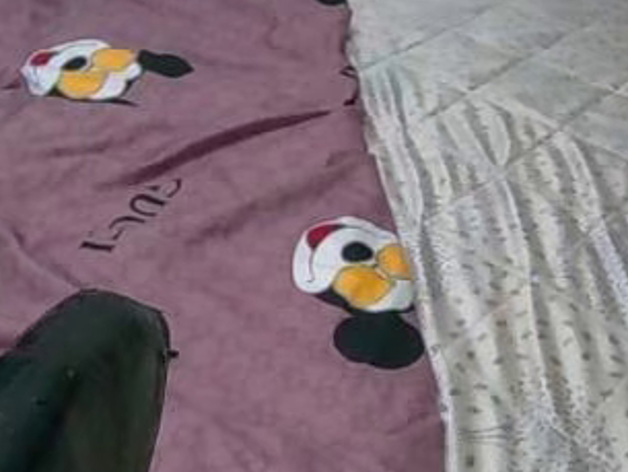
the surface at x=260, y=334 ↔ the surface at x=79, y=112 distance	285mm
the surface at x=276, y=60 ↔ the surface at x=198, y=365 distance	366mm
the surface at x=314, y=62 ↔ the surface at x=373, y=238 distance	241mm
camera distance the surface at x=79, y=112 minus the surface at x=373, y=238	100mm
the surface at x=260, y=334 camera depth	502mm
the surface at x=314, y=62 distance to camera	763mm
